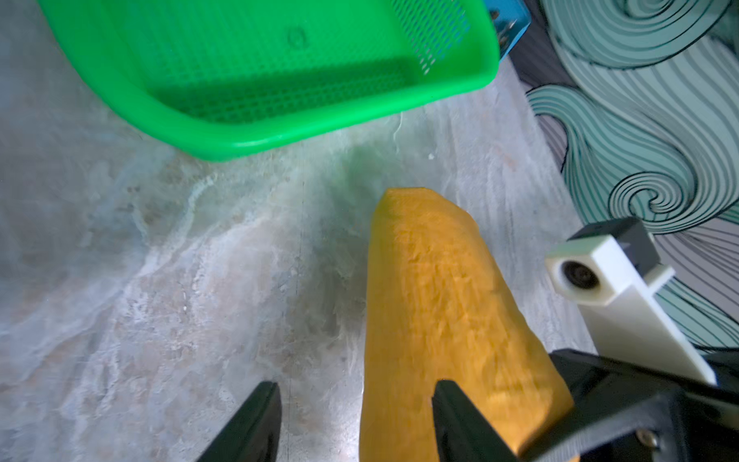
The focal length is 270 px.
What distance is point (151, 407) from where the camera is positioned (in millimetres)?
182

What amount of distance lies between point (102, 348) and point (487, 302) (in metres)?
0.26

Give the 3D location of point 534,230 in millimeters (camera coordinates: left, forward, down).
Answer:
(-272, 464, 0)

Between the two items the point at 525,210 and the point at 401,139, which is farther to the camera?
the point at 525,210

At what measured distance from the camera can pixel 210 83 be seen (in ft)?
0.83

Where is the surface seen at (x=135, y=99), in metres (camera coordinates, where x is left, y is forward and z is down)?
(0.130, 0.146, -0.068)

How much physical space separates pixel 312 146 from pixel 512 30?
1.351 feet

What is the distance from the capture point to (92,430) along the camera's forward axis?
0.545ft

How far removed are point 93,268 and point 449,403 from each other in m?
0.24

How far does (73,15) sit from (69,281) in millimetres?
151

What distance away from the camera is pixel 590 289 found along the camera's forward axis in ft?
0.56

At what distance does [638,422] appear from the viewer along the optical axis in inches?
5.40

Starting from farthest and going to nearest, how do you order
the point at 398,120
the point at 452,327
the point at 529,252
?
the point at 529,252 → the point at 398,120 → the point at 452,327

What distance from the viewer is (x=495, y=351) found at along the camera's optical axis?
15.3 centimetres

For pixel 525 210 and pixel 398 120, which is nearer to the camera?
pixel 398 120

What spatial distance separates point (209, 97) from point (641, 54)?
643 millimetres

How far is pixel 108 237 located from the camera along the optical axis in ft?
0.63

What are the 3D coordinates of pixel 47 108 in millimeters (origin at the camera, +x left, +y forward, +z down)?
(235, 190, -83)

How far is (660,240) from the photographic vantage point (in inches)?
20.99

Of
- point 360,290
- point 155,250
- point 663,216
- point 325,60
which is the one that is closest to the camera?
point 155,250

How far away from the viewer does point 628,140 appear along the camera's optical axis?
51.9 cm

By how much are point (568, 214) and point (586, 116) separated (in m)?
0.18

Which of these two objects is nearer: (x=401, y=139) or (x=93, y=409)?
(x=93, y=409)
